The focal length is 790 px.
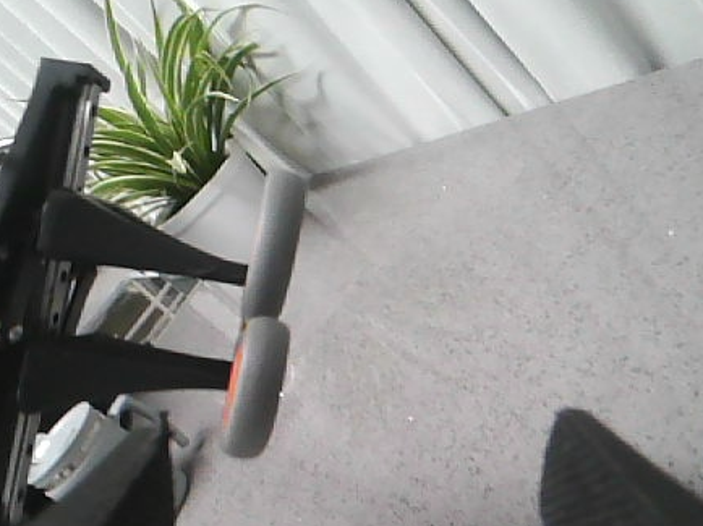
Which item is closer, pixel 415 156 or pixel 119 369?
pixel 119 369

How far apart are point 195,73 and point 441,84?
1.174 ft

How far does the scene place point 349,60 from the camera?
3.119 ft

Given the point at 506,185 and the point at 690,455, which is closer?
the point at 690,455

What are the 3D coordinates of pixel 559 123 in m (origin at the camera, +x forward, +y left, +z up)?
(0.761, -0.200, 0.134)

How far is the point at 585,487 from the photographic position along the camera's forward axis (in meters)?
0.096

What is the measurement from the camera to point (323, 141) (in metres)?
1.150

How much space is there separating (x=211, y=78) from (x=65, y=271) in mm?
844

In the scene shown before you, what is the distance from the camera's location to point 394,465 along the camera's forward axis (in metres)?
0.567

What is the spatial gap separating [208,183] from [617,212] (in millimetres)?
631

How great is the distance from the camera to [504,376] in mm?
544

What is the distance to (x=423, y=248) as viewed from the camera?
78.9 cm

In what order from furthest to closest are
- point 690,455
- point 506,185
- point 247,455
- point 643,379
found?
point 506,185
point 643,379
point 690,455
point 247,455

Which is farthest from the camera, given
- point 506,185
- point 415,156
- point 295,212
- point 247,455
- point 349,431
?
point 415,156

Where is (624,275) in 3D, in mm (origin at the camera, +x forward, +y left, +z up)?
(527, -181, -9)

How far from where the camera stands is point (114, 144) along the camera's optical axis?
1.084 metres

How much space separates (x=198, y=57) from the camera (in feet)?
3.442

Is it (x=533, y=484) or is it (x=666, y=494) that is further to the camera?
(x=533, y=484)

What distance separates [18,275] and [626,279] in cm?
38.9

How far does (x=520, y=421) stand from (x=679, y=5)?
38.2cm

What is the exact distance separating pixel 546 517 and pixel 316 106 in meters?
0.997

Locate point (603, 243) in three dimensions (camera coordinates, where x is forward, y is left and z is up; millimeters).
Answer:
(570, -181, 14)

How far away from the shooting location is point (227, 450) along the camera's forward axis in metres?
0.185
